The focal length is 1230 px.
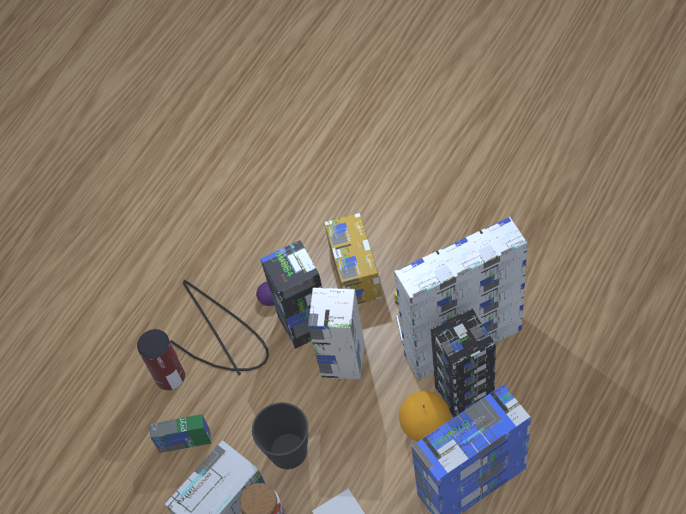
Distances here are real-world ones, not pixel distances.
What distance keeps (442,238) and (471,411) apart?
1.558ft

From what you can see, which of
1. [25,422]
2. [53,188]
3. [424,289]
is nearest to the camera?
[424,289]

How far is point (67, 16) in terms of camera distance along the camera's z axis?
2542mm

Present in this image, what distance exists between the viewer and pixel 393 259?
217.9 centimetres

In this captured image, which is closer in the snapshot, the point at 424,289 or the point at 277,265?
the point at 424,289

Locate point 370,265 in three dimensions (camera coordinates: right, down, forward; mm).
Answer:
(45, 14, 2074)

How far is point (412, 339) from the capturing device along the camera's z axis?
1.939 meters

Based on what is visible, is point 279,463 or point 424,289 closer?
point 424,289

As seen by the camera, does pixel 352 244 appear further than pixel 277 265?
Yes

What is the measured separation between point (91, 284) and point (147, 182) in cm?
23.1

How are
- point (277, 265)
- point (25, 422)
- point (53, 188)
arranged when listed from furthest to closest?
point (53, 188)
point (25, 422)
point (277, 265)

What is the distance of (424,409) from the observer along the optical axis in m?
1.949

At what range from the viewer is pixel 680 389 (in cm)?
200.6

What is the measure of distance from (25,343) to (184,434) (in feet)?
1.230

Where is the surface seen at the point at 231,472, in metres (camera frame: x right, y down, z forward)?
(-0.176, 0.338, 1.934)

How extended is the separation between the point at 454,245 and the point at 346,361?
0.298 m

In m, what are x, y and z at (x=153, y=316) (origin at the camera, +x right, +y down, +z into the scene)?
(-0.334, 0.105, 2.167)

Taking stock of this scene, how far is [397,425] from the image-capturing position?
202.1 centimetres

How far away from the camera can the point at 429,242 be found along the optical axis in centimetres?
219.0

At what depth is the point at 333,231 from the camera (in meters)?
2.114

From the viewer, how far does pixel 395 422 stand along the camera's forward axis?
2024mm

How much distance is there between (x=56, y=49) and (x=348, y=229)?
79.9cm

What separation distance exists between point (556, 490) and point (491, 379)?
203 millimetres
